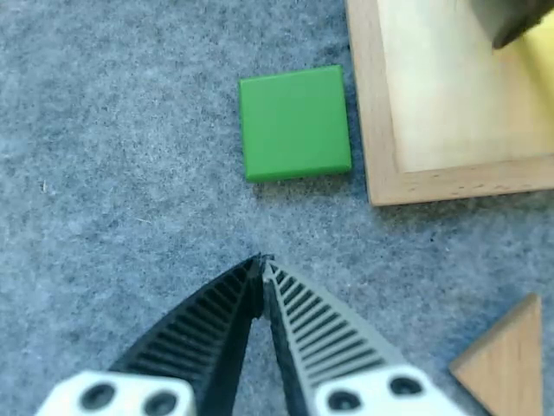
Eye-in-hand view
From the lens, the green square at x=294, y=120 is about 4.9 inches away.
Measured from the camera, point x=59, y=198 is 5.6 inches away.
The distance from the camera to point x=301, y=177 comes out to 4.9 inches.
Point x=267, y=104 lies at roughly 4.9 inches from the camera.
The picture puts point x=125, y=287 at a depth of 5.4 inches.
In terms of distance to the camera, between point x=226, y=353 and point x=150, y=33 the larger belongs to point x=150, y=33.
